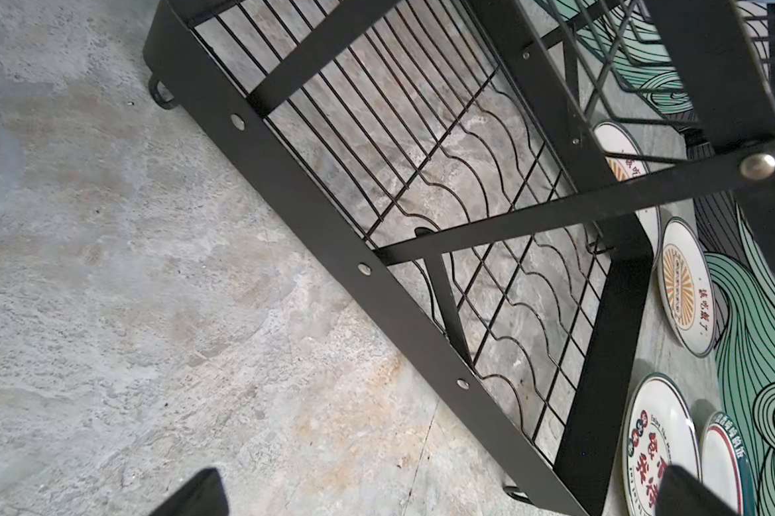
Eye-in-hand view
left or right for the dish rack at pixel column 399, row 76
1) left
2) right
1)
How far forward along the gripper's axis does the dish rack at pixel column 399, row 76 sit relative to the gripper's fingertips?
1) 142 mm
2) 317 mm
3) 95 mm
4) 212 mm
2)
What's the gripper-frame vertical offset between the gripper's line and the dish rack at pixel column 399, row 76?
1) up by 28 mm
2) down by 28 mm
1)
